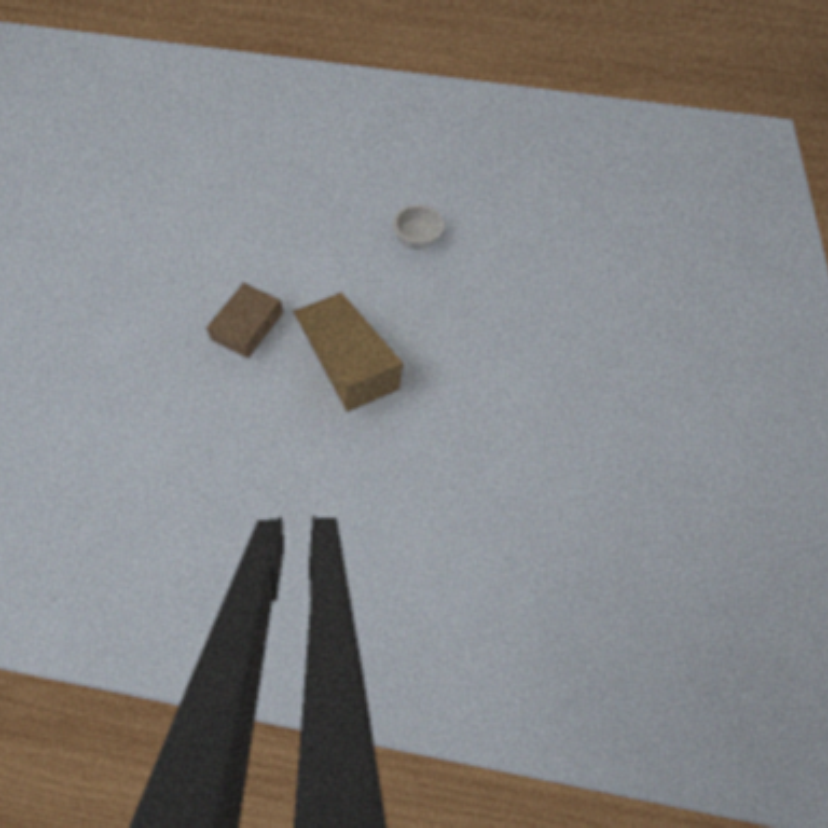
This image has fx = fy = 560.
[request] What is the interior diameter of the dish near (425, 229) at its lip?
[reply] 4 centimeters
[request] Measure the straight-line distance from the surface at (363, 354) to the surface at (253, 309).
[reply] 11 centimeters
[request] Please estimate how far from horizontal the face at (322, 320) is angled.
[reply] 21 deg
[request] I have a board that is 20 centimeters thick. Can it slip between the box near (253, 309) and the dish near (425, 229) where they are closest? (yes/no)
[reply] no
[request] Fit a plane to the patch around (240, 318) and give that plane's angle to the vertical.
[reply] 90 deg
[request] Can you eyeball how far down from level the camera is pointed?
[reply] 63 deg
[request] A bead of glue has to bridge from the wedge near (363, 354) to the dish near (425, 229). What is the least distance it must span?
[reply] 8 centimeters
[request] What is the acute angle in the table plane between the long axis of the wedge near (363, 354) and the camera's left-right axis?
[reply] 61 deg
